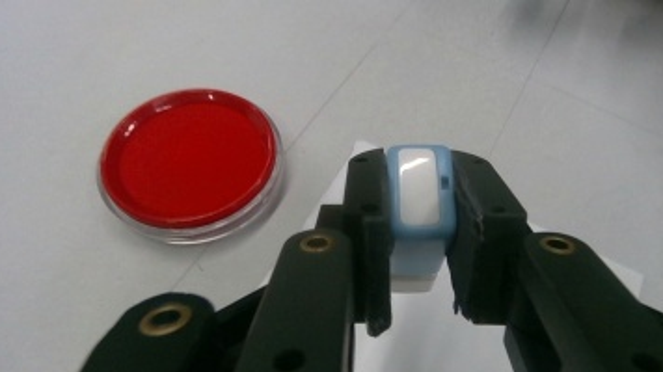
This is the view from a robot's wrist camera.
Which side of the image, left or right, is farther from the round red ink dish at pixel (189,177)?
Answer:
right
Pushing the round red ink dish at pixel (189,177) from its right side in the image, would it travel toward the middle or the edge of the photo?
Answer:
the edge
